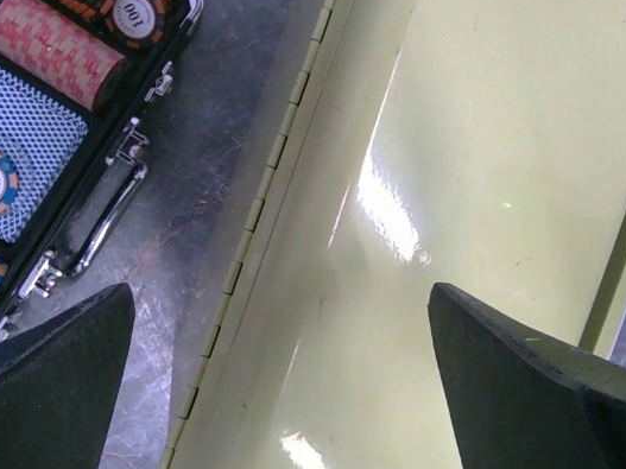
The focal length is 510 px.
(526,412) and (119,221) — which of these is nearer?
(526,412)

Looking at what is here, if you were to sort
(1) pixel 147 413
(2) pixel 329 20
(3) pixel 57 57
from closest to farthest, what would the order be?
(2) pixel 329 20, (3) pixel 57 57, (1) pixel 147 413

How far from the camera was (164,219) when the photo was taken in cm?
35.0

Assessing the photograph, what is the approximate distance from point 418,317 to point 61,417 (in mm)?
127

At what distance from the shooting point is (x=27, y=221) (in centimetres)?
30.7

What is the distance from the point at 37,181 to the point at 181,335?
5.34 inches

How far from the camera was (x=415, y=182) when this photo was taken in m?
0.181

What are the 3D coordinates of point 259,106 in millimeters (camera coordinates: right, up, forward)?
(-37, 87, 348)

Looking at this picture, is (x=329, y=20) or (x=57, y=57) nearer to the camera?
(x=329, y=20)

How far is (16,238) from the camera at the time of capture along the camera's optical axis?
306 mm

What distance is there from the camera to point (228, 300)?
0.623ft

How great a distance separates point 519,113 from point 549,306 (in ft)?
0.263

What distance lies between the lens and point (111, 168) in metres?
0.335

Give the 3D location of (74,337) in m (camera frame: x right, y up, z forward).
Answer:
(-0.049, -0.021, 0.103)

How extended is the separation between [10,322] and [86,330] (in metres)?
0.237

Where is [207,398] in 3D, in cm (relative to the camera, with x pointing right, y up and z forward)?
(-3.8, -5.9, 18.3)

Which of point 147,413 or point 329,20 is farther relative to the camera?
point 147,413

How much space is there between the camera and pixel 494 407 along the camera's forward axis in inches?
4.16

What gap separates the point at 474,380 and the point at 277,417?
7.8cm

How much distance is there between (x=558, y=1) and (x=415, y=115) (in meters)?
0.074

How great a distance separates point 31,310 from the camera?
0.331 m

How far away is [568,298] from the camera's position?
219 millimetres

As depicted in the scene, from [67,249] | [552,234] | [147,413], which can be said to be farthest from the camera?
[147,413]
